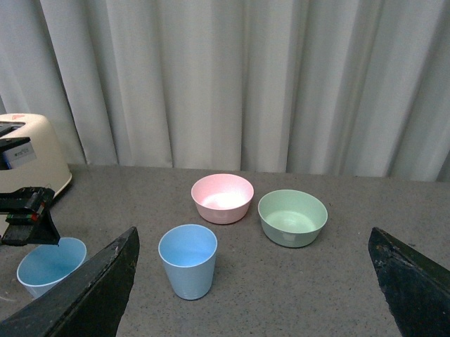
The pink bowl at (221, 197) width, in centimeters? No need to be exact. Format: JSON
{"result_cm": 11}
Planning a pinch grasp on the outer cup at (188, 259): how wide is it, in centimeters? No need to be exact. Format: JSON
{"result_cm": 7}
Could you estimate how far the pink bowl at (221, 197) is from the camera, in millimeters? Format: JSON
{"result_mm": 585}
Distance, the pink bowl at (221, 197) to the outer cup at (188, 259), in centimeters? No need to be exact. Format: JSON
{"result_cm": 19}
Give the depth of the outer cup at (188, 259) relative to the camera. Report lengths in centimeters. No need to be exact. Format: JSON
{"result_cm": 42}
